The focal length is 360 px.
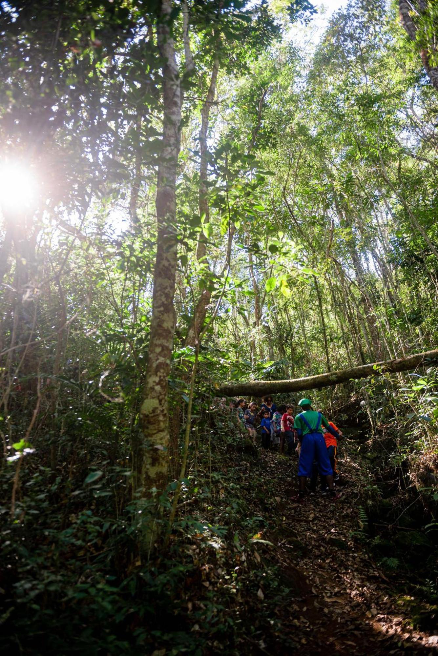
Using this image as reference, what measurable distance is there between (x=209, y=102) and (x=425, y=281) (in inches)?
370

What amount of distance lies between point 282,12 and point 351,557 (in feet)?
34.9

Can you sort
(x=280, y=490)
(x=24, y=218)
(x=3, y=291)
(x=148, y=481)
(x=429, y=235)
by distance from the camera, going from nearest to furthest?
1. (x=148, y=481)
2. (x=24, y=218)
3. (x=3, y=291)
4. (x=280, y=490)
5. (x=429, y=235)

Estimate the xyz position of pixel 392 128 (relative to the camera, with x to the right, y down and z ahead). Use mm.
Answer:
(5732, -6593, 11867)

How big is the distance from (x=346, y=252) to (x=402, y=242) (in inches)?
85.4

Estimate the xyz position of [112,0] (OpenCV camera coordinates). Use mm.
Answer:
(-1077, -3298, 3617)

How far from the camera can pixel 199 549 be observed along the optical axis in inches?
133

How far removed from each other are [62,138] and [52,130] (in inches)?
9.2

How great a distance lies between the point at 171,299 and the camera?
11.6 ft

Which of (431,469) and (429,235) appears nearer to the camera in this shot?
(431,469)

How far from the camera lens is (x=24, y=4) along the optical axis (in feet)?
10.4

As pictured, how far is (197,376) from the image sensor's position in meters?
4.41

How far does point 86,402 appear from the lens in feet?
12.5

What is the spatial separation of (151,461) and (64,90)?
12.4ft

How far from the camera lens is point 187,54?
574cm

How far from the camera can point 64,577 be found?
231 centimetres

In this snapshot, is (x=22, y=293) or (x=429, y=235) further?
(x=429, y=235)

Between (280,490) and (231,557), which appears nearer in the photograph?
(231,557)

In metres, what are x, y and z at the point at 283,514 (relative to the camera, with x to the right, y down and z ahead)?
(1.02, 2.98, 5.72)

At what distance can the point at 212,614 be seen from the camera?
2.79 meters

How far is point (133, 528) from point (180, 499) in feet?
4.21

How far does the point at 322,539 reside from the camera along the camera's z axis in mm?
5082

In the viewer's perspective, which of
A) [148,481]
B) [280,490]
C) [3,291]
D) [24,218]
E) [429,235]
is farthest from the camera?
[429,235]
